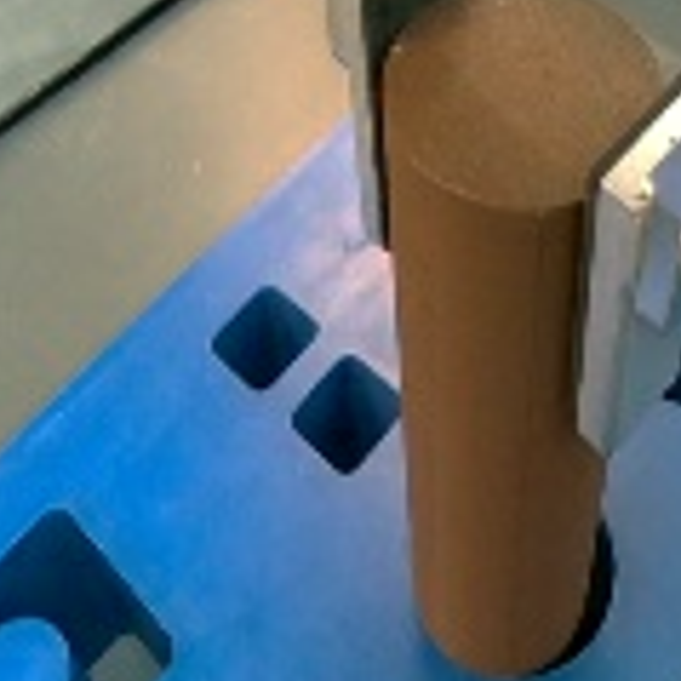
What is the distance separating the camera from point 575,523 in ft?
0.500

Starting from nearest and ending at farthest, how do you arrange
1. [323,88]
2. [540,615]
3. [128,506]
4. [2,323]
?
1. [540,615]
2. [128,506]
3. [2,323]
4. [323,88]

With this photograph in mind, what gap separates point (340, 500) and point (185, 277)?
0.256 feet

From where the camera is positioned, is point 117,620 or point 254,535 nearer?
point 254,535

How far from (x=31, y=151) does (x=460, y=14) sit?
0.976ft

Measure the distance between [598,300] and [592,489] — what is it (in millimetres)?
44

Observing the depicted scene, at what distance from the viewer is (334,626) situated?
0.656 ft

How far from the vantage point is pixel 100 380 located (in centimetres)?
25.1

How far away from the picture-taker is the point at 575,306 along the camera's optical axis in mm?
122

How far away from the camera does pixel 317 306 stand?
9.91 inches

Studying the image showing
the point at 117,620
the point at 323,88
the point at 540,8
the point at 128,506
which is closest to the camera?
the point at 540,8

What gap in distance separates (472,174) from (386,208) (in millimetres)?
29

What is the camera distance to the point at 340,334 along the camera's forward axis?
0.803 feet

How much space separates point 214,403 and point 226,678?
0.061 m

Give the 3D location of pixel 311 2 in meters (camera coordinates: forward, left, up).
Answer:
(0.420, 0.011, 0.112)

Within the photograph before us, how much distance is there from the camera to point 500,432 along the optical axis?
135 millimetres

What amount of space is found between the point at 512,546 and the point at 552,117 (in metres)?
0.058

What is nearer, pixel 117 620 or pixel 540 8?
pixel 540 8

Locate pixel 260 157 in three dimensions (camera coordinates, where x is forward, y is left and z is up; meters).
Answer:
(0.370, 0.030, 0.054)

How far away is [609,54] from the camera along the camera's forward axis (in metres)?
0.126

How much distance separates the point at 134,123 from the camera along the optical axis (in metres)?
0.393

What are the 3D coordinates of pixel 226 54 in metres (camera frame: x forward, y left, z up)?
(0.408, 0.048, 0.092)

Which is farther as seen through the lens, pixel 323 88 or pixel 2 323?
pixel 323 88
